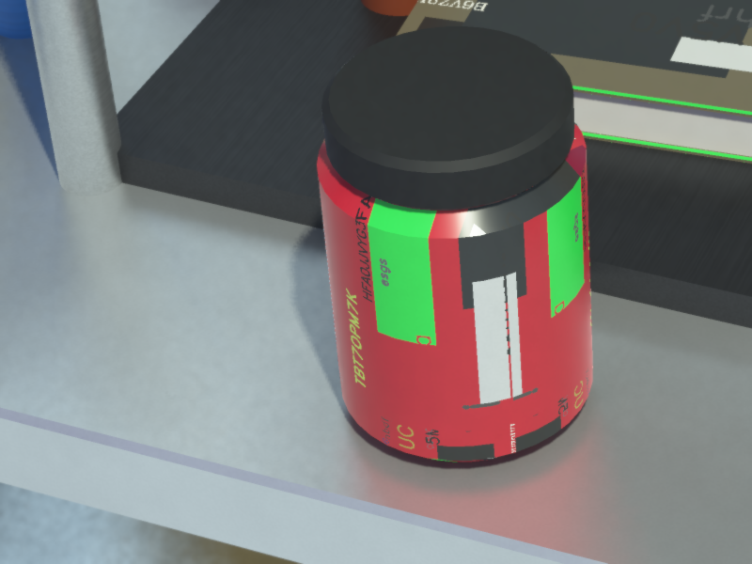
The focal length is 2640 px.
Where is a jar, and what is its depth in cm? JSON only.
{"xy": [457, 242], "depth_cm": 64.9}
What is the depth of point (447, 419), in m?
0.69
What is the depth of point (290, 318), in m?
0.76
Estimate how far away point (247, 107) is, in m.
0.82
